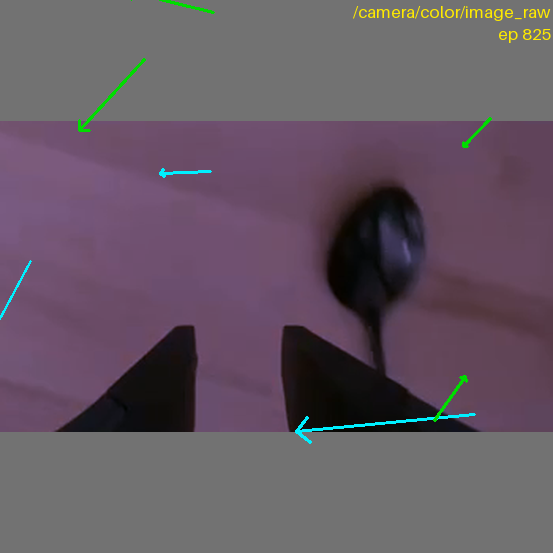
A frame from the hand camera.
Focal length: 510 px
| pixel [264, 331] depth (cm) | 21.0 |
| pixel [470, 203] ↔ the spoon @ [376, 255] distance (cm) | 4.9 |
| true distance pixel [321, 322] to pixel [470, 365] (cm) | 6.5 |
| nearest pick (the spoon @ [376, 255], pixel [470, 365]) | spoon @ [376, 255] |
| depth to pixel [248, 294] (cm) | 20.6 |
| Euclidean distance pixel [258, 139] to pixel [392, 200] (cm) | 5.5 |
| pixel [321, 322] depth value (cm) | 21.3 |
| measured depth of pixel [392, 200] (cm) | 19.2 |
